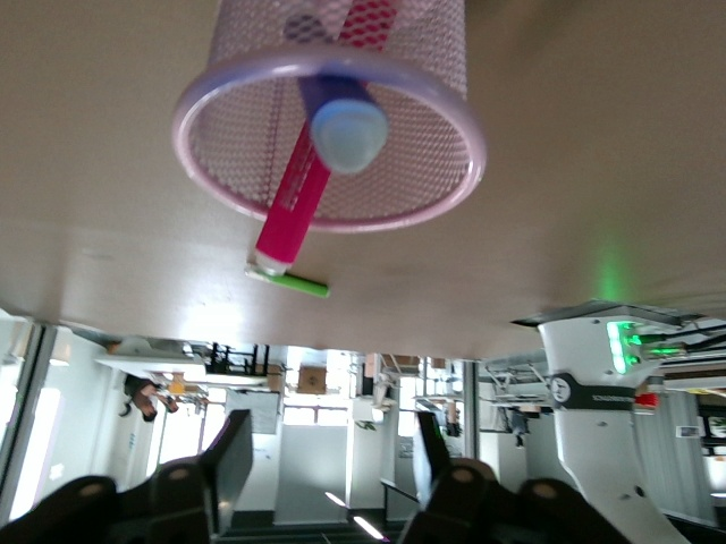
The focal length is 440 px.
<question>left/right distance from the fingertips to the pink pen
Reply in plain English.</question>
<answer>Maybe 0.3 inches to the left.</answer>
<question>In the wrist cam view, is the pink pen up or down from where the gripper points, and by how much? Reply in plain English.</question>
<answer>Offset is 3.6 inches up.</answer>
